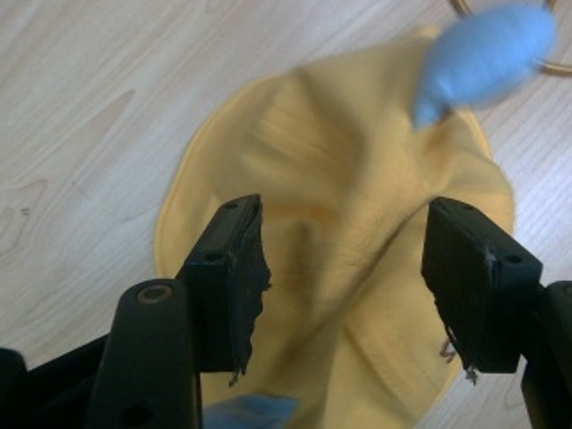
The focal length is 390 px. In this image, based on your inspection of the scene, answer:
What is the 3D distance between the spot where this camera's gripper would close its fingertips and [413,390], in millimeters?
63

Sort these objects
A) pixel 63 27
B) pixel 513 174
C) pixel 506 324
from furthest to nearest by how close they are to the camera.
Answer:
1. pixel 63 27
2. pixel 513 174
3. pixel 506 324

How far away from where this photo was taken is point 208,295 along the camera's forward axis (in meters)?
0.08

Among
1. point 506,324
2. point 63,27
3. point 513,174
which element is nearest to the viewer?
point 506,324

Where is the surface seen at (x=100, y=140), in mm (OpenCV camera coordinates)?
(-106, -43, 229)

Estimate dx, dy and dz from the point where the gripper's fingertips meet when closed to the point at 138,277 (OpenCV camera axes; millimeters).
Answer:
(-100, 29, 111)

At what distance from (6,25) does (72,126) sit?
0.07 m

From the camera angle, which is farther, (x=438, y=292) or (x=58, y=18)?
(x=58, y=18)

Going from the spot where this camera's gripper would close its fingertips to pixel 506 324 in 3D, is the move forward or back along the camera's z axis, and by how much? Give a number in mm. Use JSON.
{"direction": "back", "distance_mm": 40}

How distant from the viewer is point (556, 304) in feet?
0.21

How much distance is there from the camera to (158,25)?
0.23m

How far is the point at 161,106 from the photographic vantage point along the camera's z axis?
8.97 inches

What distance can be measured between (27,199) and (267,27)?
0.17 m

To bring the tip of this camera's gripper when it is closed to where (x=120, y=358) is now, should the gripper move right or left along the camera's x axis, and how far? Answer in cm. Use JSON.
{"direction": "left", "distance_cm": 4.1}

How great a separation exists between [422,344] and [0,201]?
0.785ft

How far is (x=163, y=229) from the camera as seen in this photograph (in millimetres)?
221

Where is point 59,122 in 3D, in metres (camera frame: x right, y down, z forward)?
(-0.131, -0.054, 0.231)

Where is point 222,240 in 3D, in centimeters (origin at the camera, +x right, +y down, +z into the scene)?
(-1.3, 0.5, 8.3)

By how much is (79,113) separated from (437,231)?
8.58 inches

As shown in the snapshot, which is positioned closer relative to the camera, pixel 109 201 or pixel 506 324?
pixel 506 324

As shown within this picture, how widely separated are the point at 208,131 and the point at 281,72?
54mm

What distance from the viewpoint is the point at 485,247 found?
2.91 inches

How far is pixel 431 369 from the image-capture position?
126mm

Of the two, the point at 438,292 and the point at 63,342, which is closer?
the point at 438,292

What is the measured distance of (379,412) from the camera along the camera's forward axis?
0.448 ft

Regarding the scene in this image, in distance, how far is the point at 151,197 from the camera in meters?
0.23

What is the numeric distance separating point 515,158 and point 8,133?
293 mm
